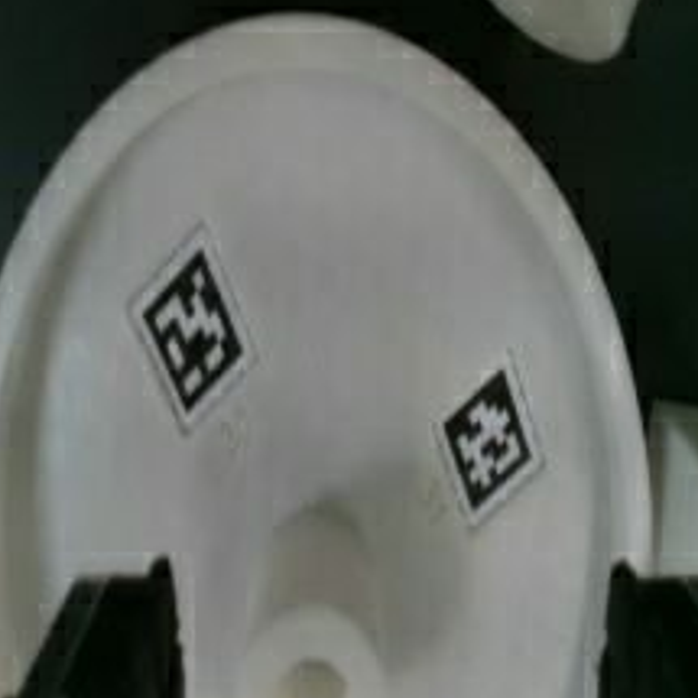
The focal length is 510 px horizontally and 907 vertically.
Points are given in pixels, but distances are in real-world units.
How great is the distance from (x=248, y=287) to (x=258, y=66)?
34 mm

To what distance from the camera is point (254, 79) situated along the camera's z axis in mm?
124

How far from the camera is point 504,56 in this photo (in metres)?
0.14

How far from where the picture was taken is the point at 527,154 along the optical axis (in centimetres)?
12.1

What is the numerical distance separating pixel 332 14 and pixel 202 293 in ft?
0.17

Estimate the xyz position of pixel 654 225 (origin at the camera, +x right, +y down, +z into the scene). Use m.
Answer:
(0.087, -0.020, 0.146)

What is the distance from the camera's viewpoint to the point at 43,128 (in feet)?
0.45

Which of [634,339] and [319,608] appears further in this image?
[634,339]

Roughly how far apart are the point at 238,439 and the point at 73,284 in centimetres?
4.8

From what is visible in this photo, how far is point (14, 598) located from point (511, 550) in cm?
14.4

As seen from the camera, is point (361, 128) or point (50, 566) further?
point (50, 566)

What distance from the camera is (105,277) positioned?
0.13 metres

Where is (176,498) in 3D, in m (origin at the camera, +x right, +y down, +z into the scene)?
(-0.049, 0.024, 0.147)

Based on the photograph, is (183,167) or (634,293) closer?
(183,167)

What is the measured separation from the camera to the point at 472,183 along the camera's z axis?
131mm

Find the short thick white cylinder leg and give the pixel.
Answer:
[589,8]

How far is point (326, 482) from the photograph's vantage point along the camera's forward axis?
148 mm

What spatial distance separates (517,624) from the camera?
158 mm
